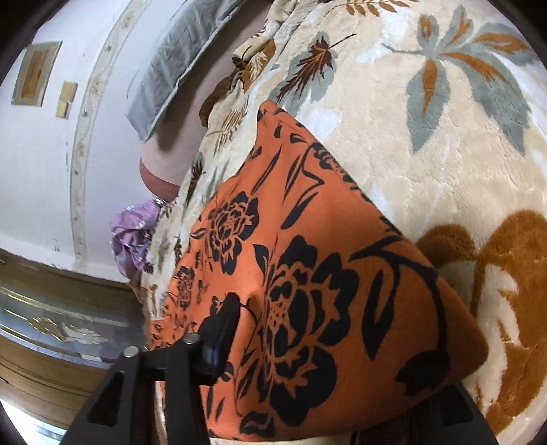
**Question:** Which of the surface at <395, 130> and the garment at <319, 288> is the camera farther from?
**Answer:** Probably the surface at <395, 130>.

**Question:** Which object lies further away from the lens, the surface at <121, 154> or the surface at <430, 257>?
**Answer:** That's the surface at <121, 154>.

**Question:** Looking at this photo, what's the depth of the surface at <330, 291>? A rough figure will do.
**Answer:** I'd say 74 mm.

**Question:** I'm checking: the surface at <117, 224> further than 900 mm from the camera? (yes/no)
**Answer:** no

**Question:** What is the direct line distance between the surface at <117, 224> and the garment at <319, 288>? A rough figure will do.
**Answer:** About 801 mm.

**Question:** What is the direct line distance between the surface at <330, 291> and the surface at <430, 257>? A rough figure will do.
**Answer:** 51 mm

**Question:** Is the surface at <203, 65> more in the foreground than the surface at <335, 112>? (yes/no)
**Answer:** no

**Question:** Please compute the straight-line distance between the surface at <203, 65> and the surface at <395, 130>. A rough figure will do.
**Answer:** Approximately 548 mm.

